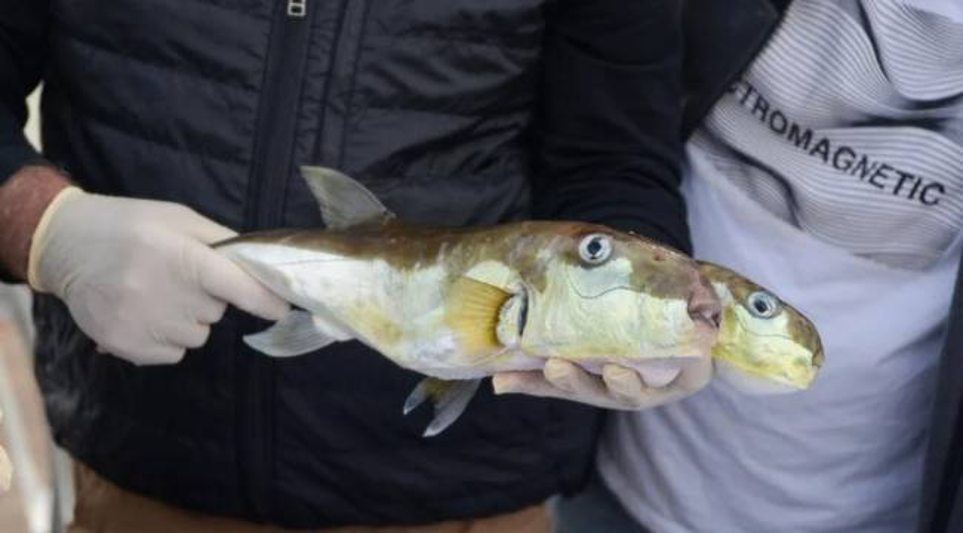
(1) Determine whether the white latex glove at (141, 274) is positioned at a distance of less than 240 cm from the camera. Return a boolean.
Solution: true
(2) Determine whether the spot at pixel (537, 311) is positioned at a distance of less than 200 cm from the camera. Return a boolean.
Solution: true
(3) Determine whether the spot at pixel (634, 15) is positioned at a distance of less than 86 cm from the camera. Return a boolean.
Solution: false
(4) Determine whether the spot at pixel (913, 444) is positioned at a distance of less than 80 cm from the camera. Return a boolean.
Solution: false
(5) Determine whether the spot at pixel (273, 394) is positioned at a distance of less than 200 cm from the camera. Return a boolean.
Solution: true
